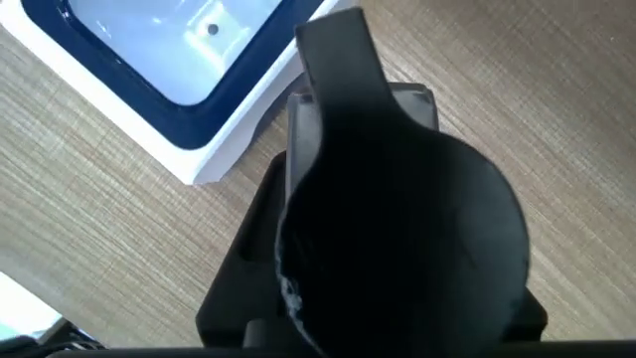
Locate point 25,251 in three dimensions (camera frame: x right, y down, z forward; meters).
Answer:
(-0.162, 0.040, 0.178)

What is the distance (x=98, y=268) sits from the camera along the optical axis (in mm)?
180

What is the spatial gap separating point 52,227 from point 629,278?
30.7 cm

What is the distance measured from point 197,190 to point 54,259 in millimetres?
91

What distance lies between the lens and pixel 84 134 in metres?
0.168

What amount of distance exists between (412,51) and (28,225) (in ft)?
0.728

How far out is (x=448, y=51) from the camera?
15.2 centimetres

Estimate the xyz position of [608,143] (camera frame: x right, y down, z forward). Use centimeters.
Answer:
(14.2, -1.7, 15.7)

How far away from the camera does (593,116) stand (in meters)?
0.156

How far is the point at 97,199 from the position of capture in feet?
0.571

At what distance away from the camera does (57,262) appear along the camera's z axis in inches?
7.05

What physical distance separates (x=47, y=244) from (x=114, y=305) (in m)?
0.050

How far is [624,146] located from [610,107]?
20mm

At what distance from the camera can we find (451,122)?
15.7cm

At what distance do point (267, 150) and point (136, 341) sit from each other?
0.136m

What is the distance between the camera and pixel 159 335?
18.6cm

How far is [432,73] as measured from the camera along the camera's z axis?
15.3 centimetres

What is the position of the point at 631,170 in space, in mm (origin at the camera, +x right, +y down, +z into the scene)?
(155, -4, 158)
